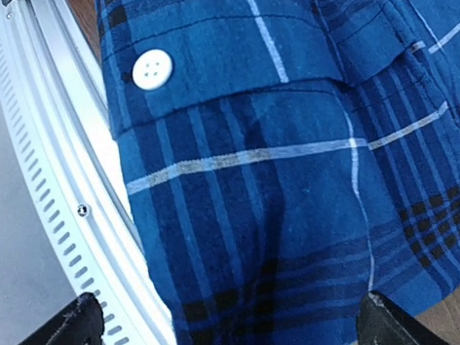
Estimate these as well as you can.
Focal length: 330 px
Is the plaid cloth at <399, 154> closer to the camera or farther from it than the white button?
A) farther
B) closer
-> A
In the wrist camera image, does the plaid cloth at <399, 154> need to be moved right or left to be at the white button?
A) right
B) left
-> B
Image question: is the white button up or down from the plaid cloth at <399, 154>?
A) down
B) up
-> B
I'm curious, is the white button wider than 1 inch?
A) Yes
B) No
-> B
